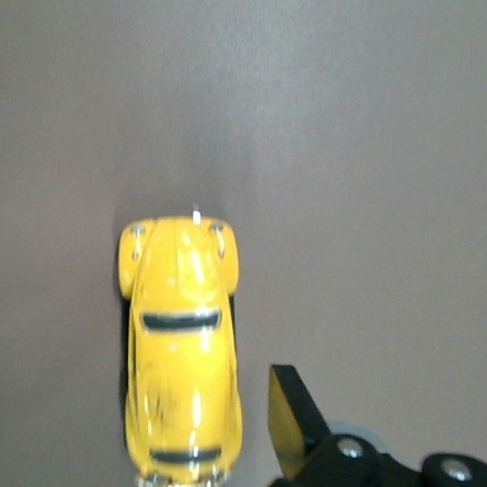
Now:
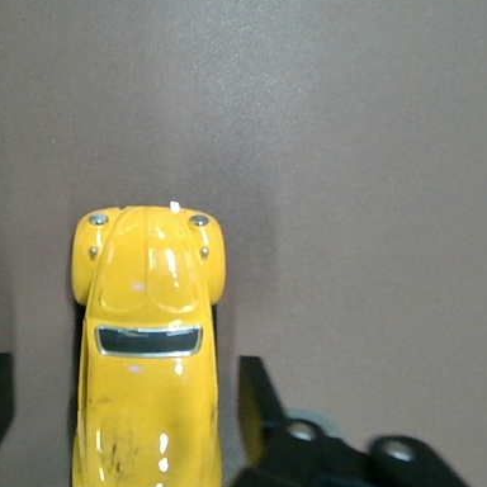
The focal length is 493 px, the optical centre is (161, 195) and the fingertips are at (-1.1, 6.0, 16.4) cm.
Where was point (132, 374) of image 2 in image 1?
[169, 348]
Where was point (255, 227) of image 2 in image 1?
[263, 231]
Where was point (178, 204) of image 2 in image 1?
[199, 214]
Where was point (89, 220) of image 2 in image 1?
[130, 230]
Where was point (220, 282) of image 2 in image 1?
[234, 275]
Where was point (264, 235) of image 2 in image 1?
[271, 237]
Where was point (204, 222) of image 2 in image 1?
[221, 229]
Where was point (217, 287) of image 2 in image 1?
[232, 279]
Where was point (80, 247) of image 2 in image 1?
[124, 253]
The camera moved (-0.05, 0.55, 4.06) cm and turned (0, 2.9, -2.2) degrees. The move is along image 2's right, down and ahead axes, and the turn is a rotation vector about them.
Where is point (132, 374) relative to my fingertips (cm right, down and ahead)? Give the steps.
In image 1: (169, 348)
Lens distortion: small
With the camera's turn undone = (169, 348) rotated by (0, -2.9, 2.2) degrees = (138, 348)
Disparity in y = 348 - 374 = -26 px
Pixels from centre = 348 - 195 = 153 px
Depth = (focal length · move down - pixels from centre · move ahead) / disparity = (493 · 0.55 - 153 · 4.06) / (-26) = (271.15 - 621.18) / (-26) = -350.03 / (-26) = 13.5 cm
Right of the camera = (x - centre x) · depth / focal length = (132 - 161) · 13.5 / 493 = -0.8 cm
Down from the camera = (y - centre y) · depth / focal length = (374 - 195) · 13.5 / 493 = 4.9 cm
From the fingertips = (right, down, depth) - fingertips = (-0.8, 4.9, 13.5) - (-1.1, 6.0, 16.4) = (0.3, -1.1, -2.9) cm
Would the fingertips close on that exact spot? maybe
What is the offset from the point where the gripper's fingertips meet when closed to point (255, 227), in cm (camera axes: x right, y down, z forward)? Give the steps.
In image 1: (263, 231)
Lens distortion: small
With the camera's turn undone = (263, 231) rotated by (0, -2.9, 2.2) degrees = (236, 234)
Disparity in x = 236 - 255 = -19 px
Pixels from centre = 236 - 161 = 75 px
Depth = (focal length · move right - pixels from centre · move ahead) / disparity = (493 · (-0.05) - 75 · 4.06) / (-19) = (-24.65 - 304.5) / (-19) = -329.15 / (-19) = 17.3 cm
Right of the camera = (x - centre x) · depth / focal length = (255 - 161) · 17.3 / 493 = 3.3 cm
Down from the camera = (y - centre y) · depth / focal length = (227 - 195) · 17.3 / 493 = 1.1 cm
From the fingertips = (right, down, depth) - fingertips = (3.3, 1.1, 17.3) - (-1.1, 6.0, 16.4) = (4.4, -4.9, 0.9) cm
Would the fingertips close on that exact spot? no
